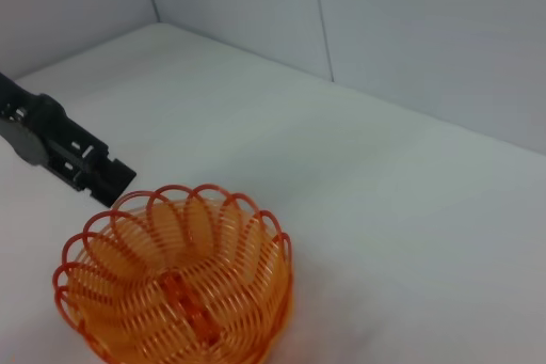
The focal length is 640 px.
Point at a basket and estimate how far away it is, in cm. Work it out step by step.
Position in the image: (177, 294)
Edges: (104, 361), (263, 210)
Size in the image = √((263 − 104)² + (361 − 210)²) = 219 px
Real size ≈ 12.9 cm
Depth = focal length × real size ÷ size in the image = 640 × 12.9 ÷ 219 = 37.7 cm
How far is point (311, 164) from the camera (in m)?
0.540
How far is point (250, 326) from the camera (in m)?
0.383
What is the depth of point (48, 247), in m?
0.512
